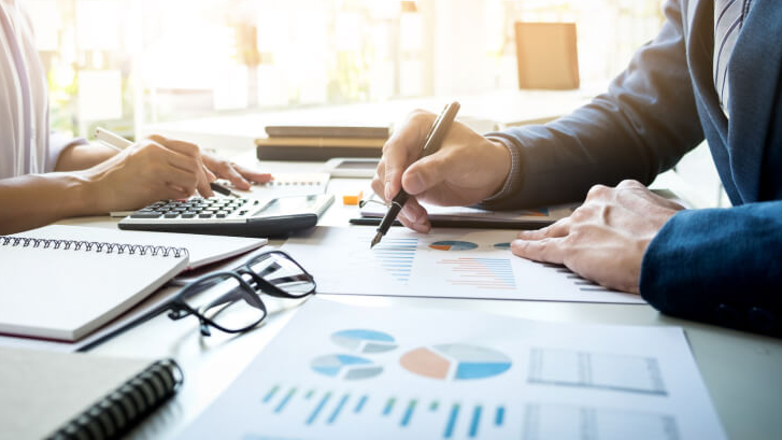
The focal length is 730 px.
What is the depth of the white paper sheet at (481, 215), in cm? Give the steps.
Edges: (359, 210), (567, 217)
Physical size ≈ 28.7 cm
Apparent size = √((567 - 359)² + (217 - 210)²) = 208 px
Depth = focal length × physical size / apparent size = 730 × 28.7 / 208 = 100.7 cm
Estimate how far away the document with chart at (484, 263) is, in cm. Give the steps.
Edges: (316, 286), (639, 297)
Physical size ≈ 34.1 cm
Apparent size = √((639 - 316)² + (297 - 286)²) = 323 px
Depth = focal length × physical size / apparent size = 730 × 34.1 / 323 = 77.1 cm
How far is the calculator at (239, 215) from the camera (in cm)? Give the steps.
Edges: (121, 219), (322, 215)
Physical size ≈ 25.9 cm
Apparent size = √((322 - 121)² + (219 - 215)²) = 201 px
Depth = focal length × physical size / apparent size = 730 × 25.9 / 201 = 94.1 cm
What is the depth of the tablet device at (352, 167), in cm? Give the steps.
Edges: (325, 166), (377, 166)
Physical size ≈ 10.6 cm
Apparent size = 377 - 325 = 52 px
Depth = focal length × physical size / apparent size = 730 × 10.6 / 52 = 148.8 cm
